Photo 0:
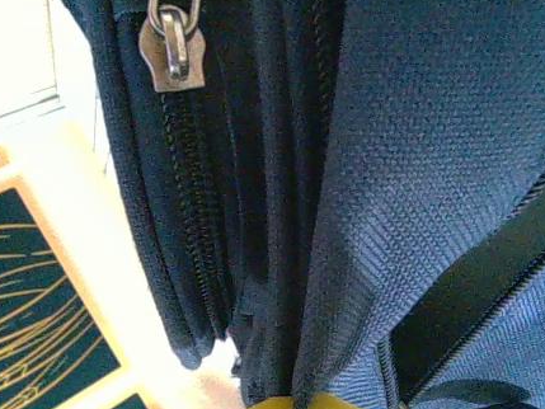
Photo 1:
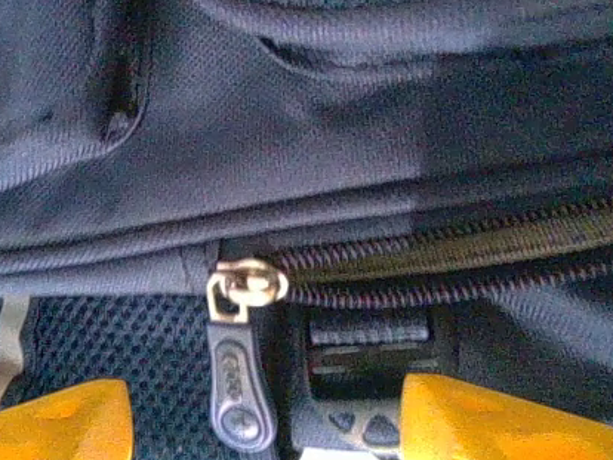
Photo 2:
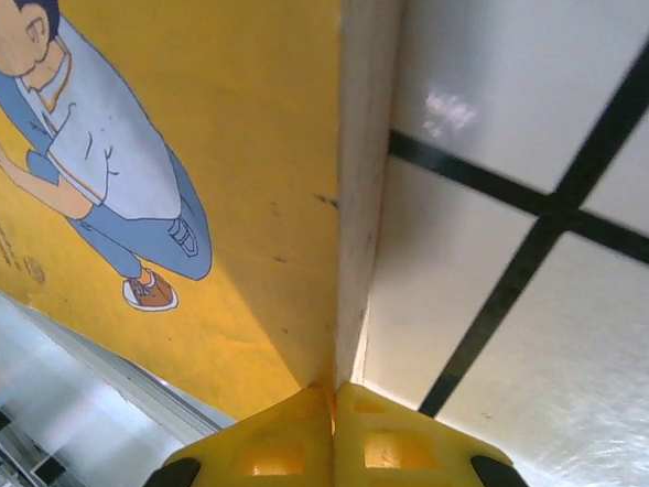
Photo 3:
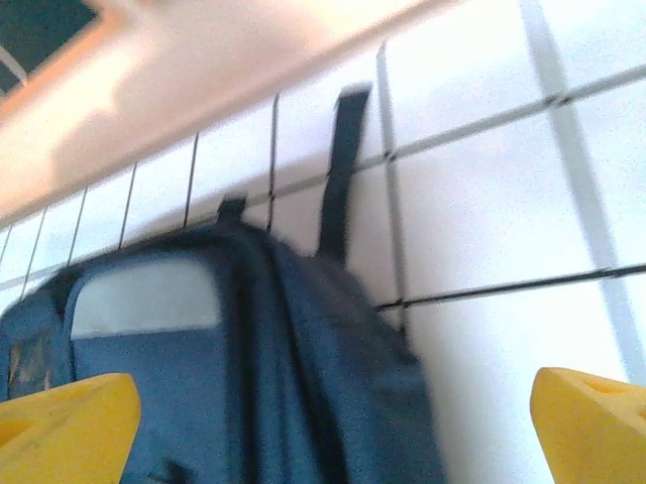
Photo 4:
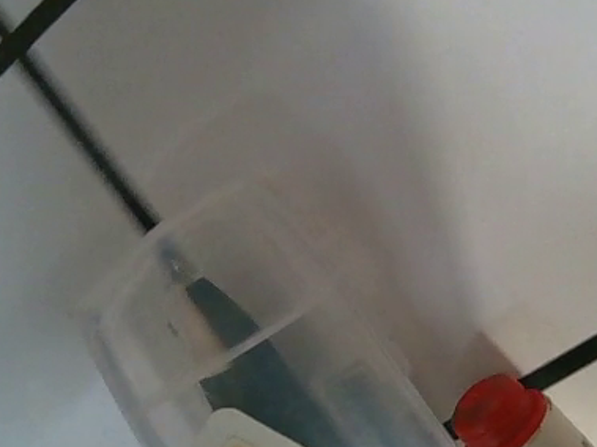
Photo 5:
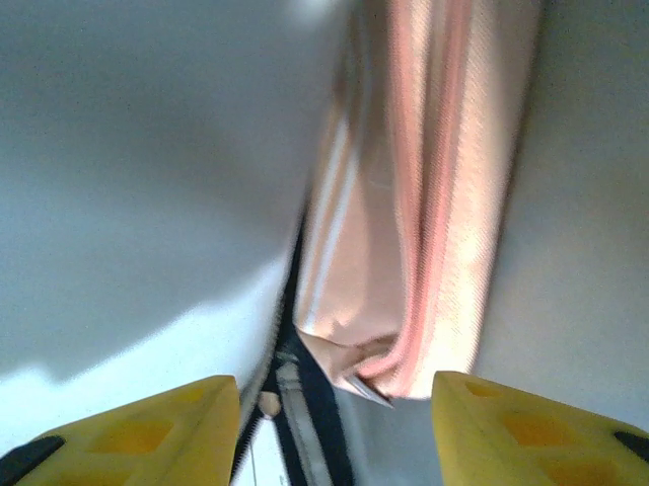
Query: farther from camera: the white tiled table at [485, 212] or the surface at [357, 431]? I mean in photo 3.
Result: The white tiled table at [485, 212].
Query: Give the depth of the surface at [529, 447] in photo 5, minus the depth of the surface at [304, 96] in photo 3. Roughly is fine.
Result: -270 mm.
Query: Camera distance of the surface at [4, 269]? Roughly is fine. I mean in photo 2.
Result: 151 mm.
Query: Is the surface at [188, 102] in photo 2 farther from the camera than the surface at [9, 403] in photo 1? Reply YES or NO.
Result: NO.
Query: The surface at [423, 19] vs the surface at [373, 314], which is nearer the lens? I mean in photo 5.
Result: The surface at [423, 19].
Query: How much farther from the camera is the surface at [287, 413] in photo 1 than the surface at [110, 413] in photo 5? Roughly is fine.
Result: 51 mm.
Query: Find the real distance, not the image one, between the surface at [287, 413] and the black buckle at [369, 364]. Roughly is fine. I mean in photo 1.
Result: 21 mm.
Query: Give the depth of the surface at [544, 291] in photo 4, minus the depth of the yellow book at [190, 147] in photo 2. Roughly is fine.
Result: 32 mm.
